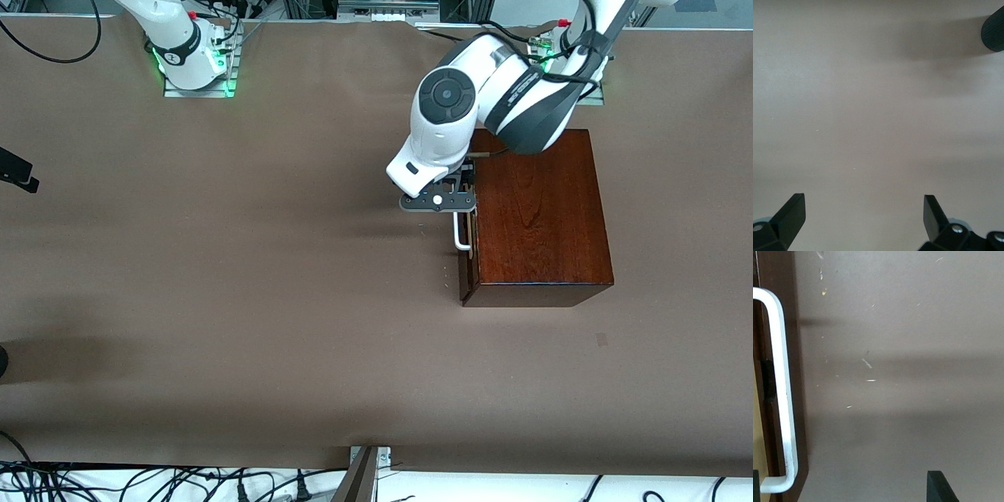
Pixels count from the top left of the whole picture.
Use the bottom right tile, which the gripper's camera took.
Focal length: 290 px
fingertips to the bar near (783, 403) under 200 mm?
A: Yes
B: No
A: Yes
